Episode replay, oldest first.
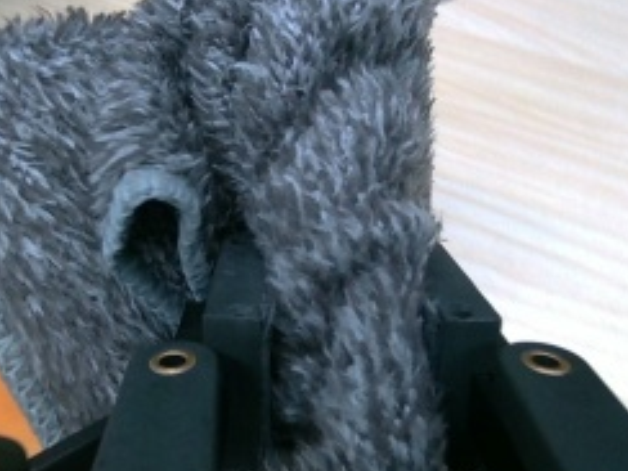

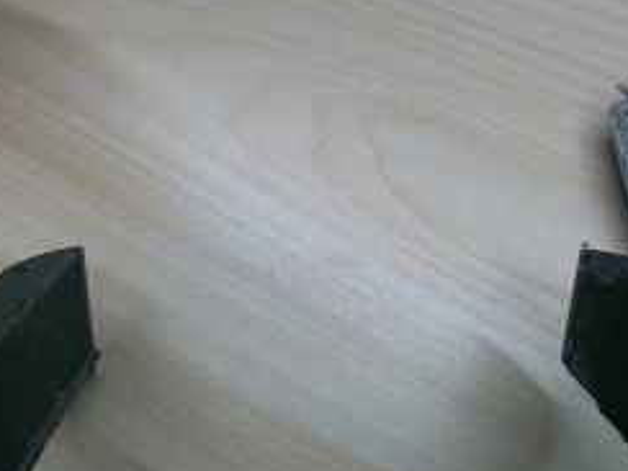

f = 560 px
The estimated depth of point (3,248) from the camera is 10.7cm.
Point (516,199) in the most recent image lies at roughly 12.9cm from the camera.
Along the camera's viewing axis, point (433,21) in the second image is 15.6cm out.
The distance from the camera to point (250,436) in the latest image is 9.6cm.
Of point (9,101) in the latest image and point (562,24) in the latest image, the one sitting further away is point (562,24) in the latest image.
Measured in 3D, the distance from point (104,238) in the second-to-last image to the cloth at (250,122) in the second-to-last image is 3.0cm.
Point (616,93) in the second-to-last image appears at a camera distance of 28.5cm.
